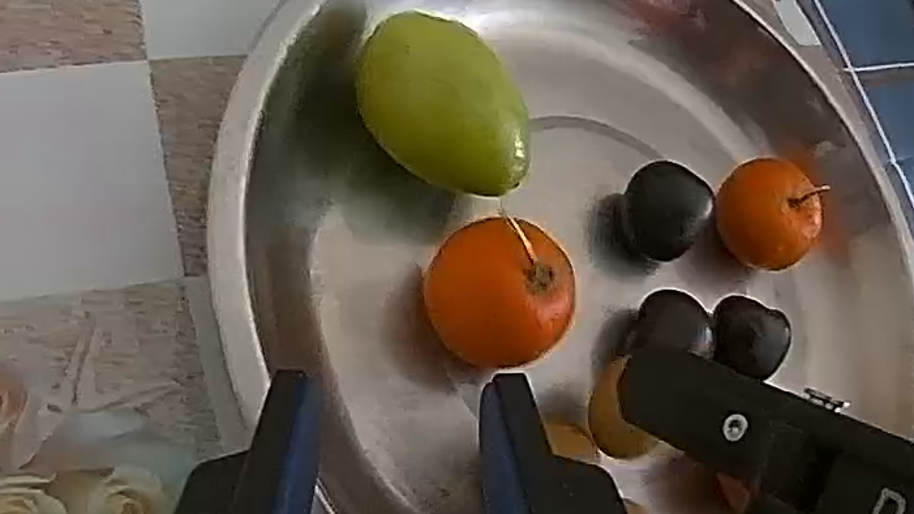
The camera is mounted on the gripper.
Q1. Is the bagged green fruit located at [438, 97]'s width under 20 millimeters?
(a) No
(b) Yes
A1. a

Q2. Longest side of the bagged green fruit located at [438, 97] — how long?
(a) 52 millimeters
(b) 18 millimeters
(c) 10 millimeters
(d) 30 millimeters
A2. a

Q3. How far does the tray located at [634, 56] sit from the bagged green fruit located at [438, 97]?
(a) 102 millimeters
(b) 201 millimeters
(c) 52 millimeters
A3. a

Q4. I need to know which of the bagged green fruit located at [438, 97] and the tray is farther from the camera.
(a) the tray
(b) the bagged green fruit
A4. a

